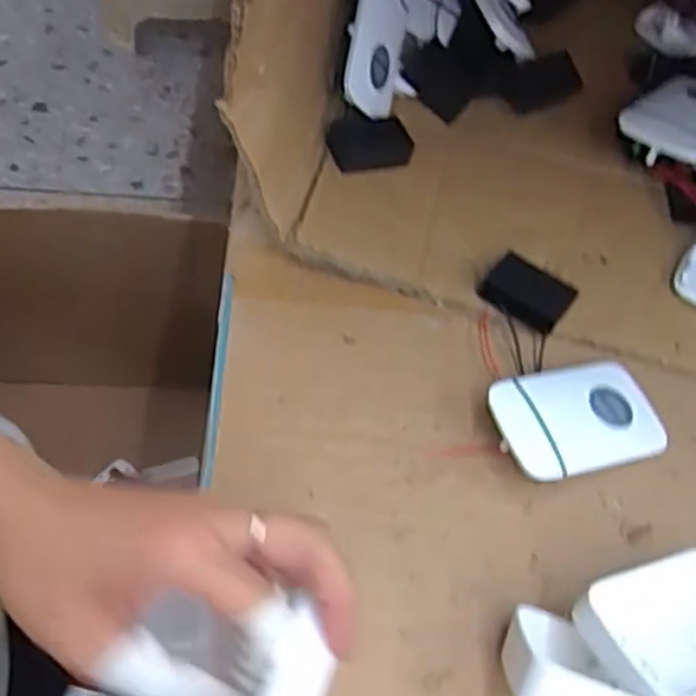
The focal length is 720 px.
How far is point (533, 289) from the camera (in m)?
0.413
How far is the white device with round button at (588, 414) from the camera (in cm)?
39.0
